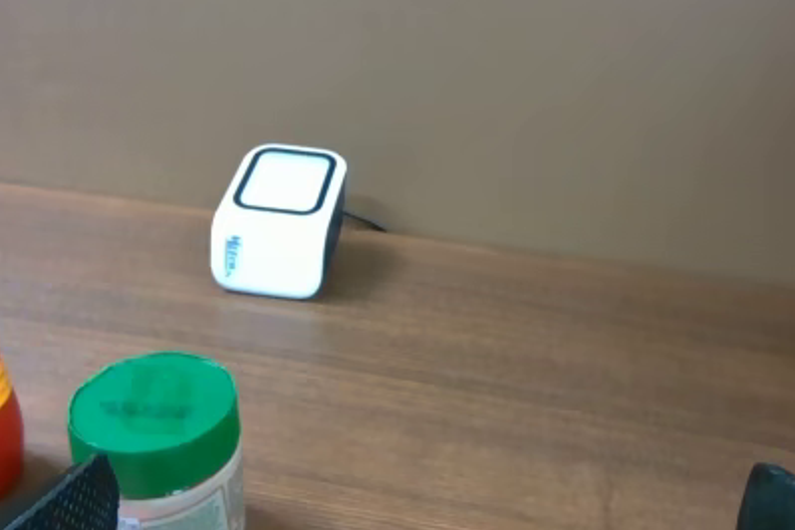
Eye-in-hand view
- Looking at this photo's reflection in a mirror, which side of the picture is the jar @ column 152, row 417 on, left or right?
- Right.
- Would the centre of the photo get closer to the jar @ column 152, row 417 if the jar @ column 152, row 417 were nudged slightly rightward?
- Yes.
